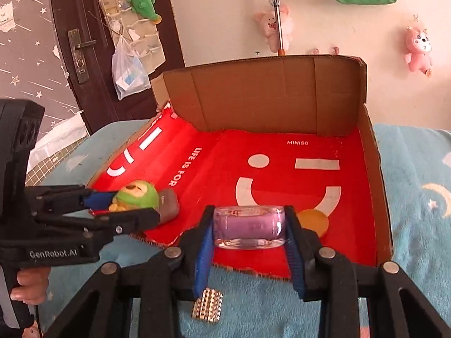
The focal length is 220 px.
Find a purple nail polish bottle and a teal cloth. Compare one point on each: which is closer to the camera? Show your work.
Purple nail polish bottle: pixel (245, 228), depth ≈ 10.9 cm
Teal cloth: pixel (261, 312), depth ≈ 16.1 cm
Compare the depths: 10.9 < 16.1
Answer: purple nail polish bottle
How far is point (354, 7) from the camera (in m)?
0.803
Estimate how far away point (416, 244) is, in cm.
17.4
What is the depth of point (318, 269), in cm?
7.2
